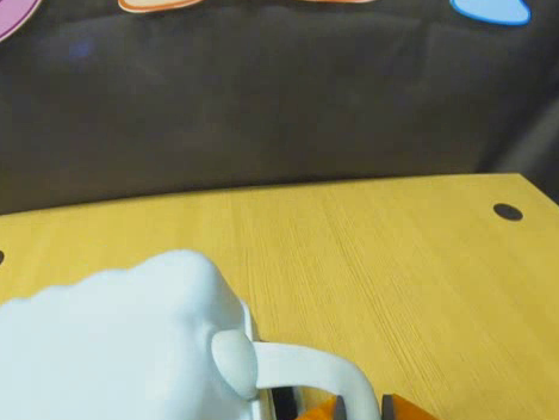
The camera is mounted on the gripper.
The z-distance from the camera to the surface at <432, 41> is 49.7cm.
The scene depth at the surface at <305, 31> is 47.0cm.
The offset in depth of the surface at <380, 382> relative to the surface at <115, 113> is -18.0cm.
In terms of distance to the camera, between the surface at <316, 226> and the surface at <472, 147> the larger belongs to the surface at <472, 147>.
